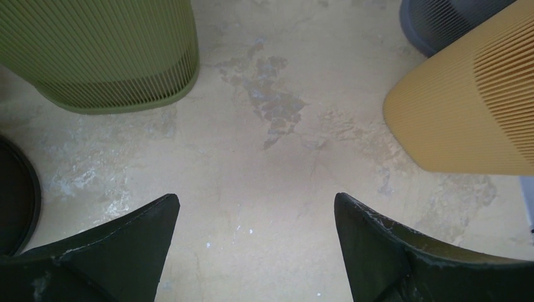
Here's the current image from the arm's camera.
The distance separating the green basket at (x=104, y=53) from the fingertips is 9 inches.
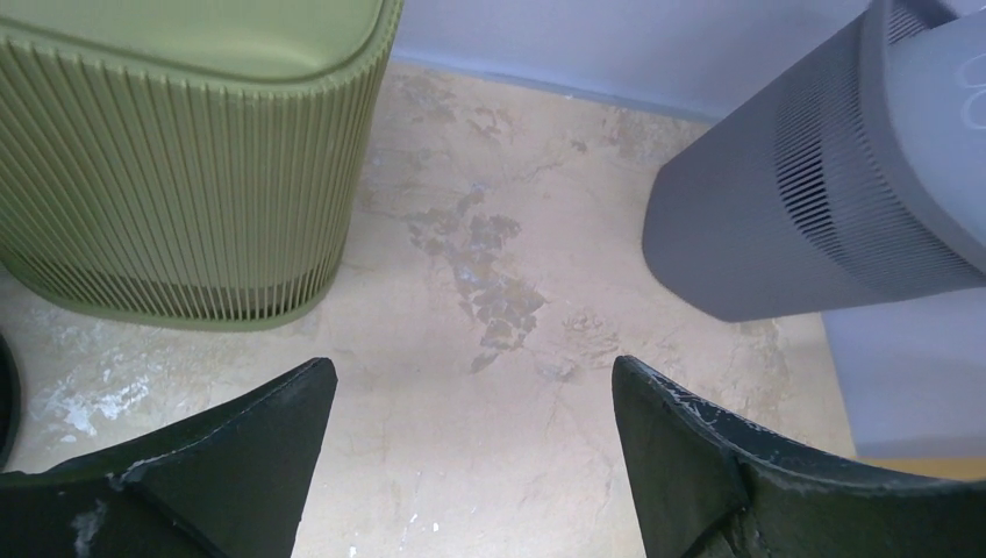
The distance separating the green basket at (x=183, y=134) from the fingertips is 5 inches.
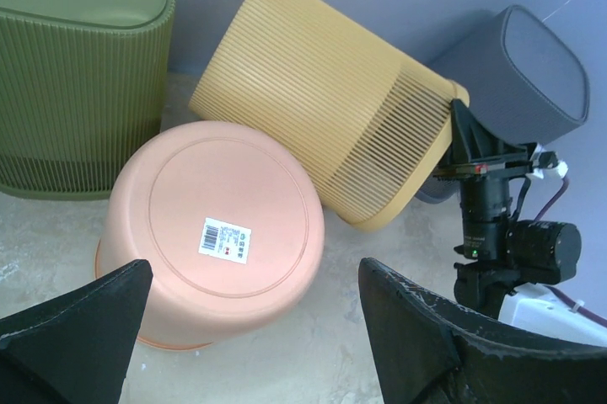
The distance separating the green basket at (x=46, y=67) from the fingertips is 10 inches.
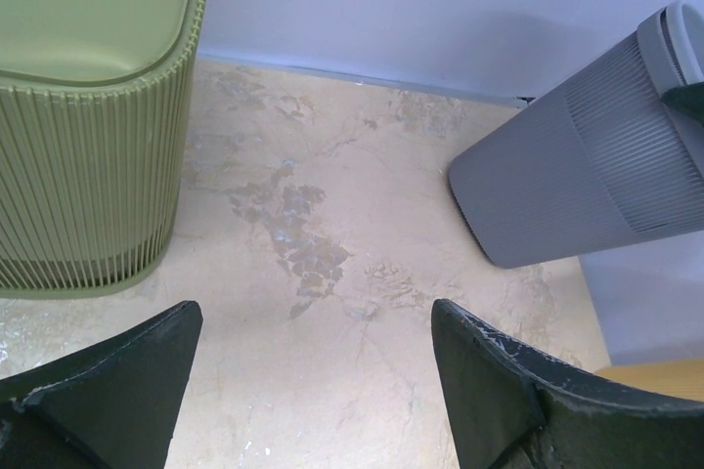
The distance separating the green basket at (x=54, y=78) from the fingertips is 5 inches.
